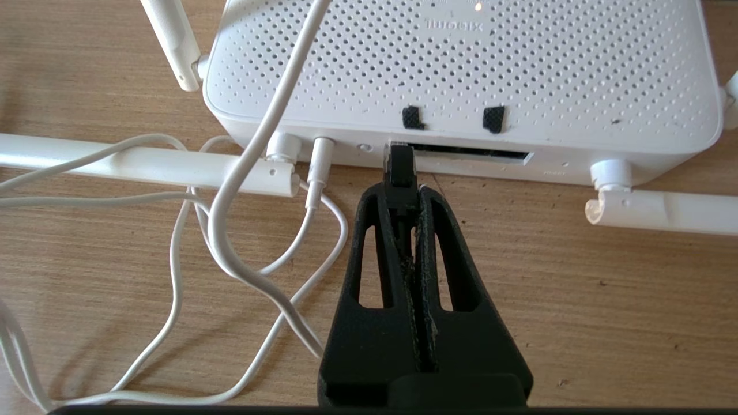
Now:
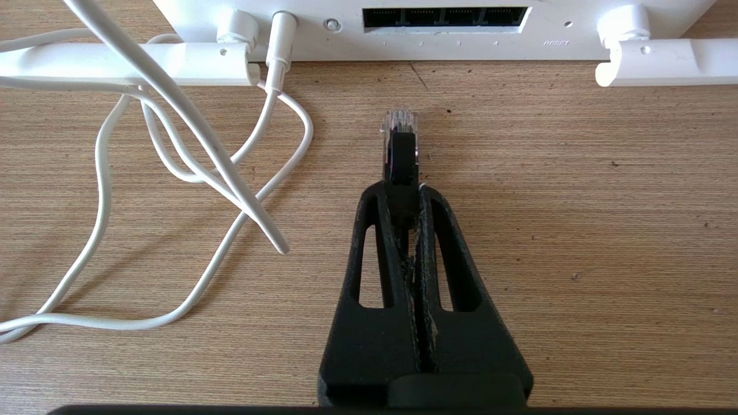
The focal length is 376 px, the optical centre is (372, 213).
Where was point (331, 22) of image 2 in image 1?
[363, 145]
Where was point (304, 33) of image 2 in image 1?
[340, 149]
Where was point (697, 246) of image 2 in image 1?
[668, 366]
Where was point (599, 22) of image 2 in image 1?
[590, 166]
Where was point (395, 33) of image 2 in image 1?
[416, 155]
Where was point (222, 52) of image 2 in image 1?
[271, 171]
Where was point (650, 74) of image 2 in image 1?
[633, 223]
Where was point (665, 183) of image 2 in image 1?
[644, 304]
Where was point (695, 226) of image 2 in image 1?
[667, 346]
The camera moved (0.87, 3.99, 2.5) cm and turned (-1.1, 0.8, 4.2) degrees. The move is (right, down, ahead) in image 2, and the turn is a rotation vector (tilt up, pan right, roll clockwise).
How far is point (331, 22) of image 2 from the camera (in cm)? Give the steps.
Same point in image 1: (363, 145)
Lens distortion: small
Corrected for the turn = (363, 145) rotated by (1.1, -0.8, -4.2) degrees = (352, 139)
Shift in y = 139 - 22 = 117 px
Pixels from centre = 139 - 213 = -74 px
Depth = (focal length * move down - pixels from centre * move ahead) / shift = (376 * 3.99 - (-74) * 2.5) / 117 = (1500.24 - (-185)) / 117 = 1685.24 / 117 = 14.4 cm
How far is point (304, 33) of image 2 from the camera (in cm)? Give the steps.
Same point in image 1: (340, 149)
Lens distortion: small
Corrected for the turn = (340, 149) rotated by (1.1, -0.8, -4.2) degrees = (330, 144)
Shift in y = 144 - 33 = 111 px
Pixels from centre = 144 - 213 = -69 px
Depth = (focal length * move down - pixels from centre * move ahead) / shift = (376 * 3.99 - (-69) * 2.5) / 111 = (1500.24 - (-172.5)) / 111 = 1672.74 / 111 = 15.1 cm
